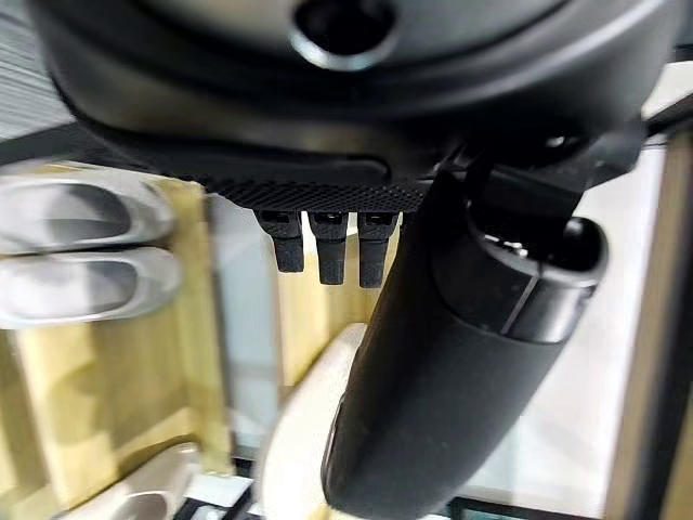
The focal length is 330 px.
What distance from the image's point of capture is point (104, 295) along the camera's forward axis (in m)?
0.454

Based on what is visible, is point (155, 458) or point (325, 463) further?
point (155, 458)

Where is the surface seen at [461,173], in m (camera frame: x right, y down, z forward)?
(0.018, -0.018, 0.060)

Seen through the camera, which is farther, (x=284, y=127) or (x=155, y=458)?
(x=155, y=458)

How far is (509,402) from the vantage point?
2.54 inches

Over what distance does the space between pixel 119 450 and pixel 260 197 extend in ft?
2.100

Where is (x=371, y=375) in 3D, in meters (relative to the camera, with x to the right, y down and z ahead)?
(0.002, 0.022, 0.071)

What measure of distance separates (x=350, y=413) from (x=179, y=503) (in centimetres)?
66.2

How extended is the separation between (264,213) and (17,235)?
0.442 metres

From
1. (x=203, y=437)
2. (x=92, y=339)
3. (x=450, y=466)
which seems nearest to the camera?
(x=450, y=466)

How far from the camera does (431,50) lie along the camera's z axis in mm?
44

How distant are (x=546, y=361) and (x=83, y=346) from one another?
61.0 centimetres

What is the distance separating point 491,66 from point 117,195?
52.8 centimetres

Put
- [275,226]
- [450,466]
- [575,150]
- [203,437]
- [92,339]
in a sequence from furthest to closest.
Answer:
[203,437] > [92,339] > [275,226] > [450,466] > [575,150]

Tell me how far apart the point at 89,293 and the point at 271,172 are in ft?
1.678

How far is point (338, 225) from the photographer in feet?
0.458

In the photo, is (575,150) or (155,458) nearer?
(575,150)

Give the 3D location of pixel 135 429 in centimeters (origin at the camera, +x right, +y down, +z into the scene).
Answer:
(-38.2, 26.3, 55.2)

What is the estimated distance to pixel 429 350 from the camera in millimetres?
61

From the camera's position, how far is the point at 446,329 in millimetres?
58

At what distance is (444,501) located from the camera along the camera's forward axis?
81mm

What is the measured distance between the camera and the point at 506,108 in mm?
48

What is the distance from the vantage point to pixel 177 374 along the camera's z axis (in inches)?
25.19
